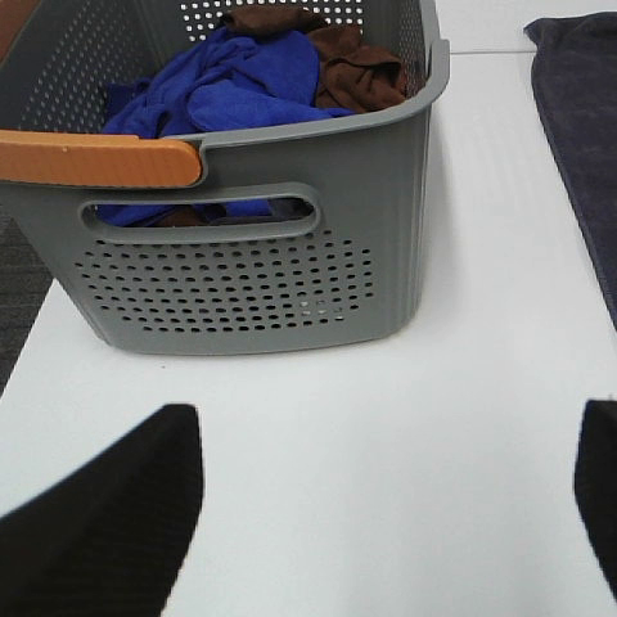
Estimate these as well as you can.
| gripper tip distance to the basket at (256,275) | 26.1 centimetres |
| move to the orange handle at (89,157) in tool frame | 13.2 centimetres left, 2.2 centimetres up, 19.0 centimetres forward |
